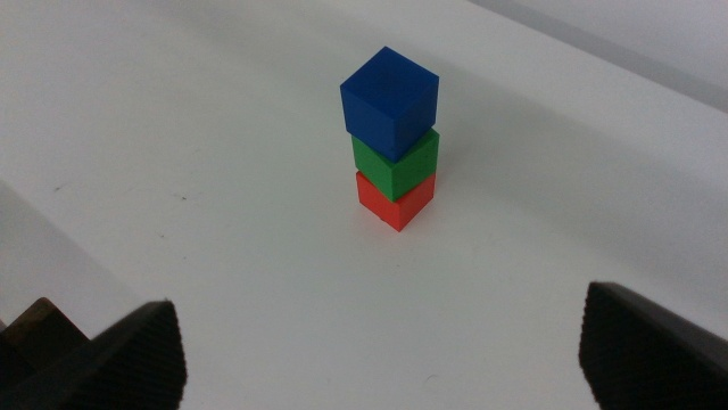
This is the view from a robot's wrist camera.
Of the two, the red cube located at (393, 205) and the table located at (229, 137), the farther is the table.
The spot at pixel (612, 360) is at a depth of 4 inches.
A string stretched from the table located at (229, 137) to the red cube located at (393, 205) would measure 8 inches.
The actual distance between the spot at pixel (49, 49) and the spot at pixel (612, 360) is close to 27 inches.
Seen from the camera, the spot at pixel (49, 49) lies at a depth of 24 inches.
